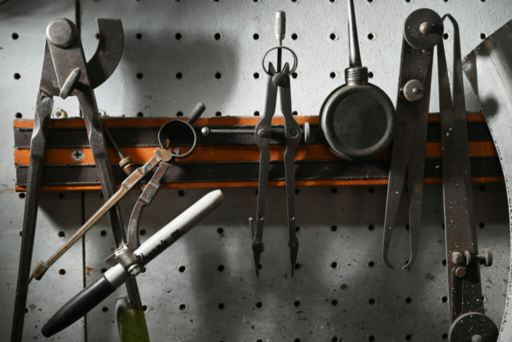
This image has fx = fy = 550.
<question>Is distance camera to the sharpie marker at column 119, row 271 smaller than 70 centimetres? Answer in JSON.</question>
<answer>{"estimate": true}</answer>
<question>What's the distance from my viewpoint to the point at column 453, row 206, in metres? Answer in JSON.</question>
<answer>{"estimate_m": 0.375}</answer>
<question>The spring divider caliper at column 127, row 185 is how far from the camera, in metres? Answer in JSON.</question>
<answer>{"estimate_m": 0.348}</answer>
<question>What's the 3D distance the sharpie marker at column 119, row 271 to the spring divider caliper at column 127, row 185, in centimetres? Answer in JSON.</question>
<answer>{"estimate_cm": 5.7}</answer>
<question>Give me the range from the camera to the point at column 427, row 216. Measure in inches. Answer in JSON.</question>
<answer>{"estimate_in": 16.0}</answer>
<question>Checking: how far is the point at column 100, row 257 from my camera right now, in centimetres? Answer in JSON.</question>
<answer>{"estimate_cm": 39.6}</answer>
